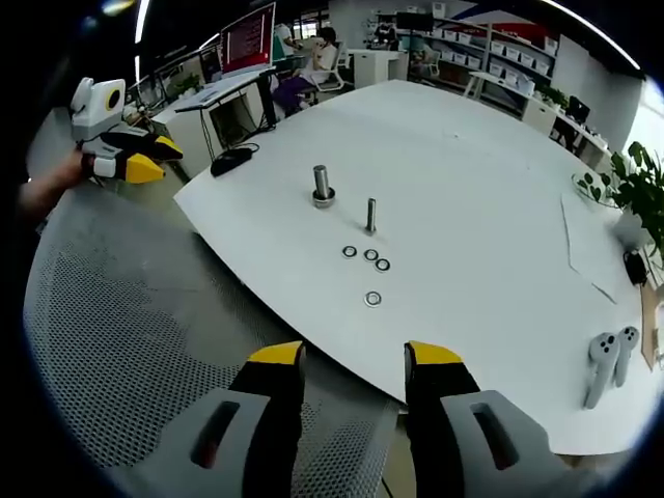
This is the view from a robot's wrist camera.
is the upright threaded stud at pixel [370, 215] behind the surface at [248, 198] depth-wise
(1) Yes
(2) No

2

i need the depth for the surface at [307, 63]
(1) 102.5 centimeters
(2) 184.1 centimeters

2

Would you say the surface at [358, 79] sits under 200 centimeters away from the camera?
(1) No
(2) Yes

1

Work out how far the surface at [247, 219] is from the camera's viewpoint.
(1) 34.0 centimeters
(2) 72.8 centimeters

1

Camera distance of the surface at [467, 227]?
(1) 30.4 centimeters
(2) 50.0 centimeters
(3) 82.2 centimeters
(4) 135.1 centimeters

1

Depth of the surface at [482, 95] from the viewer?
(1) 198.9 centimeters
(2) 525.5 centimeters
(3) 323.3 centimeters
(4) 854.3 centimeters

3

